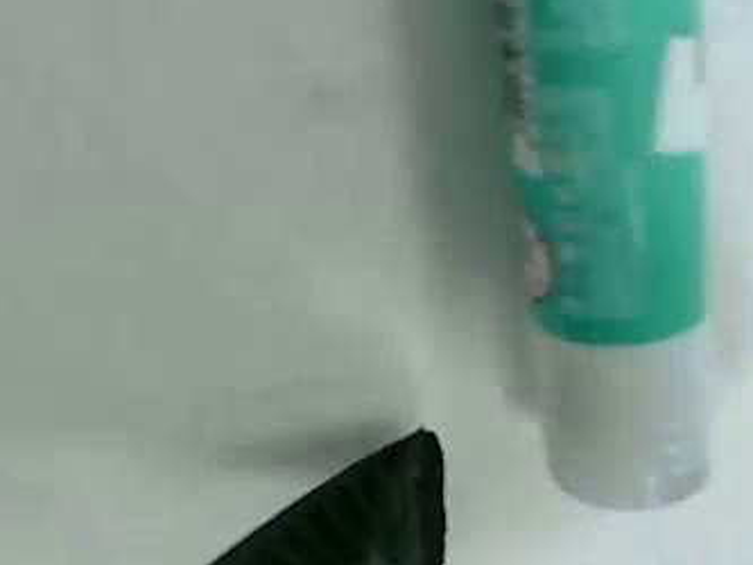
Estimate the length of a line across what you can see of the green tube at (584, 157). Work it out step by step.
Actual size ≈ 2.5 cm
Opposite edges: (508, 160), (703, 153)
Apparent size = √((703 - 508)² + (160 - 153)²) = 195 px
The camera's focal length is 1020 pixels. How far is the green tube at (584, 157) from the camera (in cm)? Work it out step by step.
Depth = focal length · actual size / apparent size = 1020 · 2.5 / 195 = 13.1 cm
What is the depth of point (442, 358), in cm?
15.1
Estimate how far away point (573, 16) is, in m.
0.117
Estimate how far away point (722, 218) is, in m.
0.152
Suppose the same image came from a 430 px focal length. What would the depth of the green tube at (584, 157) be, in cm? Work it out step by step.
Depth = focal length · actual size / apparent size = 430 · 2.5 / 195 = 5.5 cm
